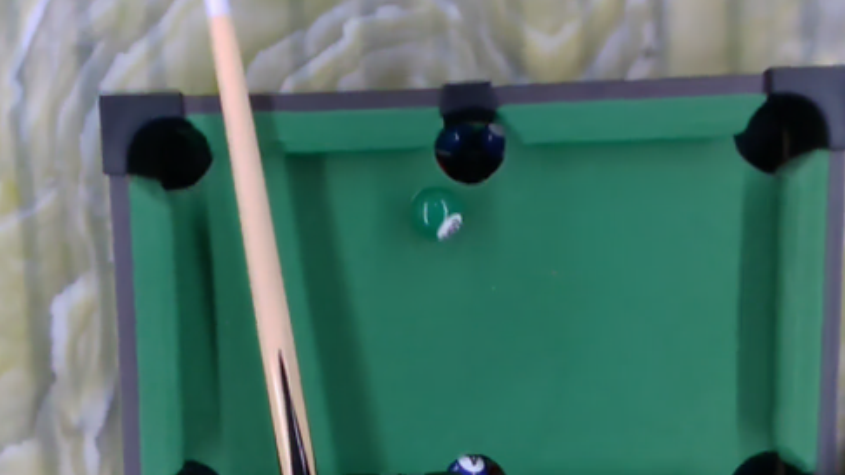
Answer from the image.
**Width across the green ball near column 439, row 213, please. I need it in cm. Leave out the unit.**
2.3

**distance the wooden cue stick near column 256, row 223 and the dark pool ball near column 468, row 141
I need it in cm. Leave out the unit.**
12.3

